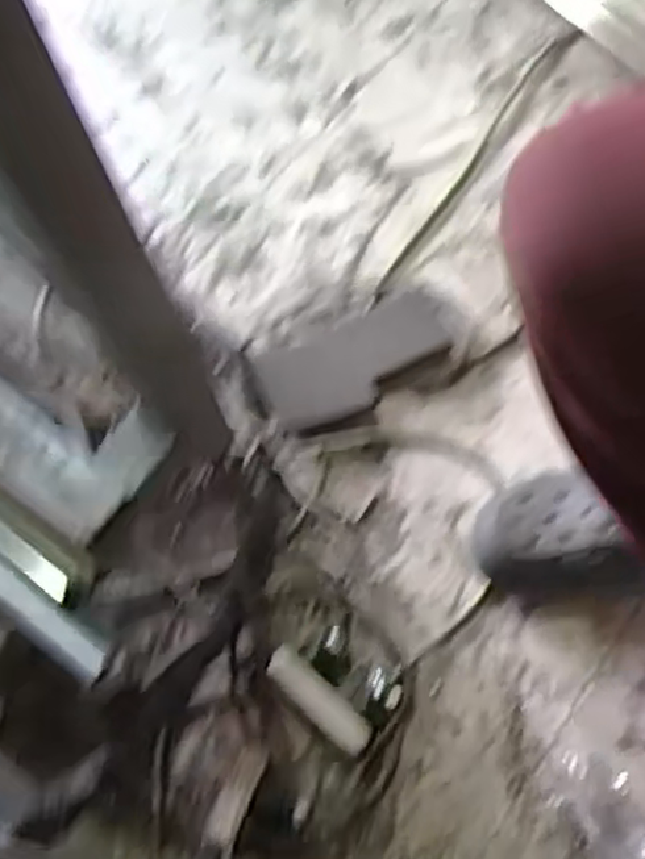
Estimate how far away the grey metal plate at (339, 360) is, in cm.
97.4
